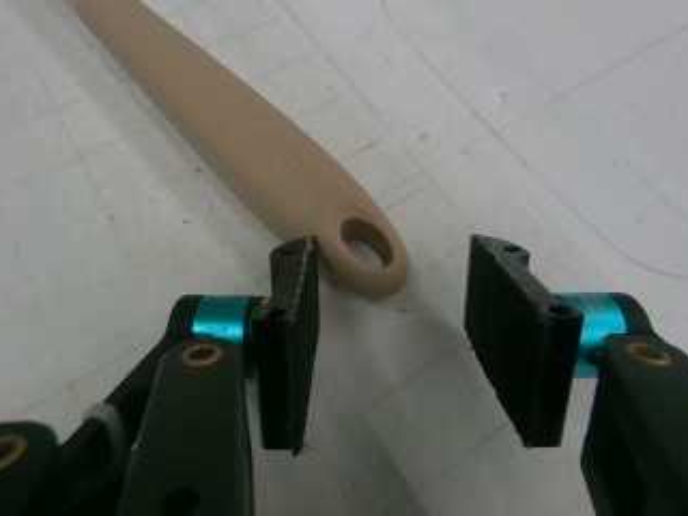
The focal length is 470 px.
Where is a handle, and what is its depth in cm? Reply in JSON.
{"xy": [280, 173], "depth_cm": 11.2}
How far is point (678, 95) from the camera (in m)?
0.144
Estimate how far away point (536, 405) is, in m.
0.071
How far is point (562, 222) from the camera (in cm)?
12.4
